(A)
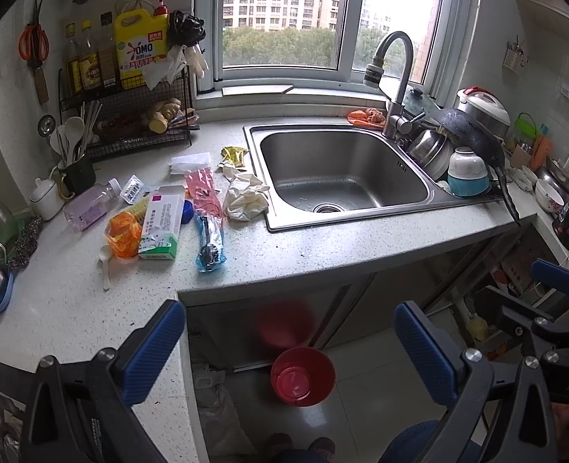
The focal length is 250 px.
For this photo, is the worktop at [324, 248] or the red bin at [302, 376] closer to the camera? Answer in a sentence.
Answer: From the camera's viewpoint, the closer of the worktop at [324, 248] and the red bin at [302, 376] is the worktop.
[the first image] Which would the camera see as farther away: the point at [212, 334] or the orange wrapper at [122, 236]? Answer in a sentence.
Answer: Of the point at [212, 334] and the orange wrapper at [122, 236], the more distant from the viewpoint is the point at [212, 334].
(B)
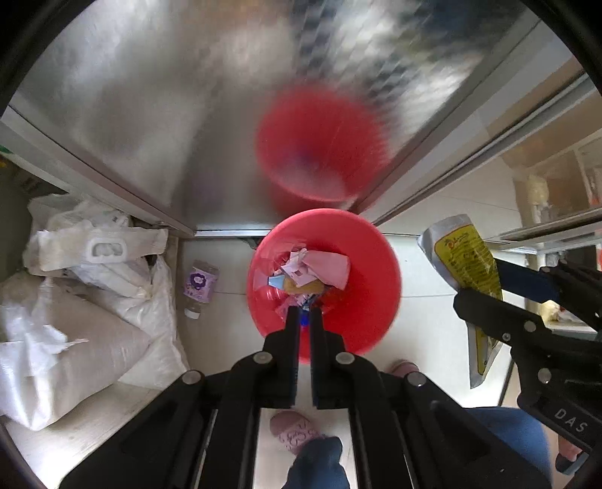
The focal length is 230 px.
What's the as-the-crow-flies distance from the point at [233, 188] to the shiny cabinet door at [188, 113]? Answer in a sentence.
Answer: The vector from the point at [233, 188] to the shiny cabinet door at [188, 113] has a length of 14.4 centimetres.
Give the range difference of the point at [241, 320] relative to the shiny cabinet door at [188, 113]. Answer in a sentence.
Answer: The front-to-back separation from the shiny cabinet door at [188, 113] back to the point at [241, 320] is 38.6 centimetres.
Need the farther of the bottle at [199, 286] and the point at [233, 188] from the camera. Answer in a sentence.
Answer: From the camera's viewpoint, the farther of the bottle at [199, 286] and the point at [233, 188] is the bottle at [199, 286].
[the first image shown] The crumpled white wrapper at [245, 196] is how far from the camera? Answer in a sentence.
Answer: Measured from the camera, the crumpled white wrapper at [245, 196] is 41.9 centimetres away.
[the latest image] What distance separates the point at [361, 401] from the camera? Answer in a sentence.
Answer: The camera is separated from the point at [361, 401] by 5.7 centimetres.
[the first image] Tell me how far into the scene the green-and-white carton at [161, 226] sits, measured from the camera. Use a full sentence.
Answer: The distance between the camera and the green-and-white carton at [161, 226] comes out to 35.9 centimetres.
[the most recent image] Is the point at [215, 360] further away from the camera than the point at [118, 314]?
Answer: Yes
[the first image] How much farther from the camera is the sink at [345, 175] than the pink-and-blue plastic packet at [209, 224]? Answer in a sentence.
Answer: The depth of the sink at [345, 175] exceeds that of the pink-and-blue plastic packet at [209, 224] by 45.0 centimetres.
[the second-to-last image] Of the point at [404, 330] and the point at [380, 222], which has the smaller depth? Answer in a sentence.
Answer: Out of the point at [404, 330] and the point at [380, 222], closest to the camera is the point at [404, 330].
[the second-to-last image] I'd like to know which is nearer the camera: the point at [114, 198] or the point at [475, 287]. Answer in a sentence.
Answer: From the camera's viewpoint, the closer of the point at [114, 198] and the point at [475, 287] is the point at [114, 198].
